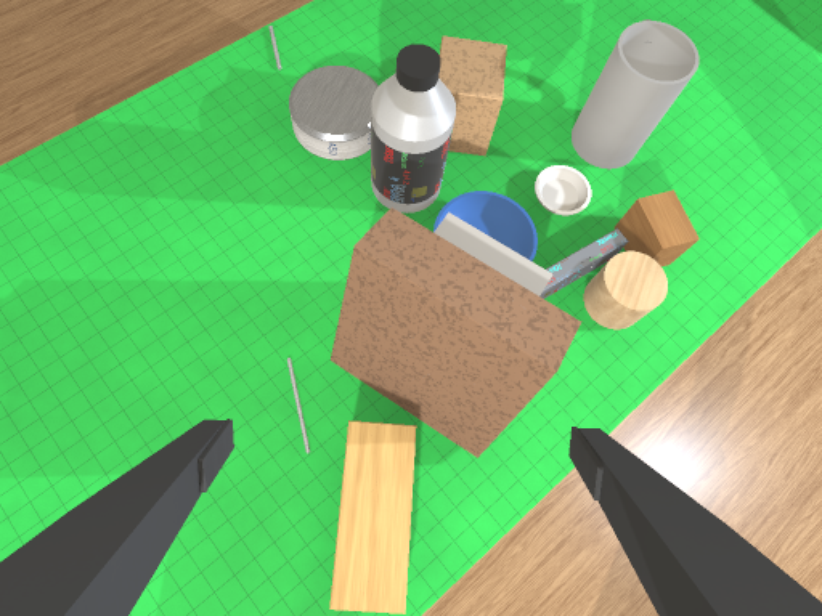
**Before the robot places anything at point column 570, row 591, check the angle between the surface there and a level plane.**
approximately 0 degrees

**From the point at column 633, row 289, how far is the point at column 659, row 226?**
approximately 6.2 cm

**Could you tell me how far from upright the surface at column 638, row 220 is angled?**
approximately 1 degree

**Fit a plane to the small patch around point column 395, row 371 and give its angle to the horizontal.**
approximately 74 degrees

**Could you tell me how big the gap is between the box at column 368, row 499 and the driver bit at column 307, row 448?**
approximately 2.8 cm

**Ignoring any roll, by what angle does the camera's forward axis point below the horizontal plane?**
approximately 69 degrees

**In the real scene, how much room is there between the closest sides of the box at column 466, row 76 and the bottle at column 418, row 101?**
approximately 1.1 cm

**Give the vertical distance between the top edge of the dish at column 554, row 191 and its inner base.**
approximately 0.9 cm

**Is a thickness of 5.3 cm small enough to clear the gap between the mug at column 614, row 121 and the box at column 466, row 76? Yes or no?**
yes

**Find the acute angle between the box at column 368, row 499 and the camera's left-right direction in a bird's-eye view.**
approximately 86 degrees

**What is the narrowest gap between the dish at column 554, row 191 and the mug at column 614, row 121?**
approximately 2.4 cm

